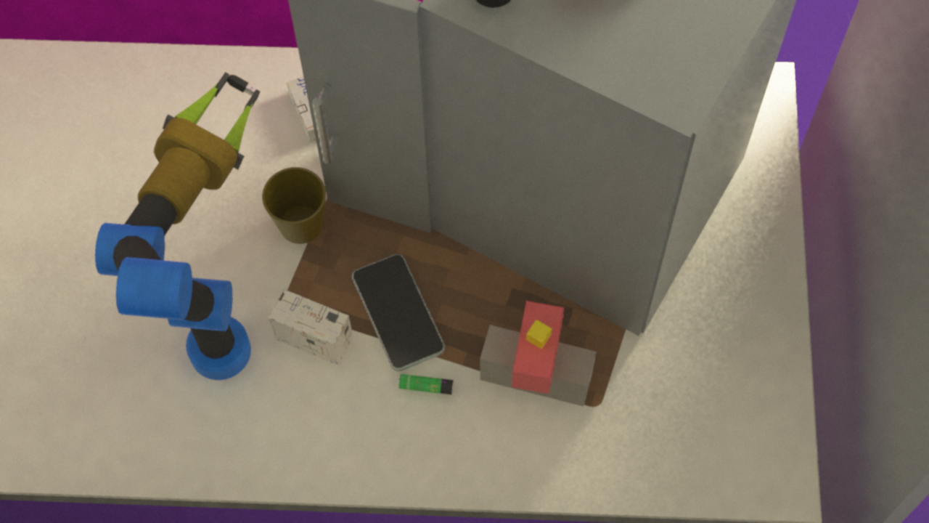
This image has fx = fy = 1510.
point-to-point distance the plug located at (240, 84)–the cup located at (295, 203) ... 0.2 m
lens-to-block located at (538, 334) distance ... 1.7 m
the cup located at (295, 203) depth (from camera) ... 1.9 m
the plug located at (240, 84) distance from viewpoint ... 1.8 m
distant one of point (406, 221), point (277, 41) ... point (277, 41)
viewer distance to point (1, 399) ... 1.8 m
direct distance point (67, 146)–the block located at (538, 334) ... 0.7 m
